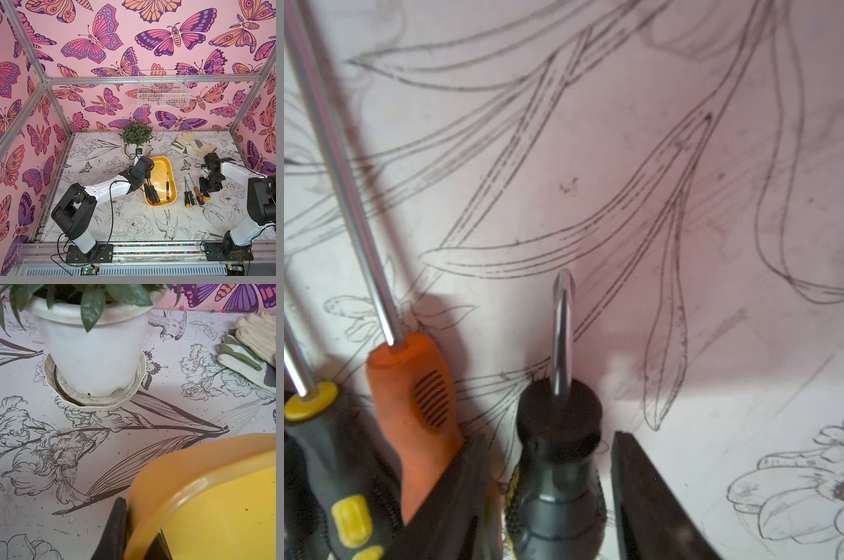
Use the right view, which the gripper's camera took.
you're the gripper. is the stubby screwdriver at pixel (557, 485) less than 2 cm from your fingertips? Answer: Yes
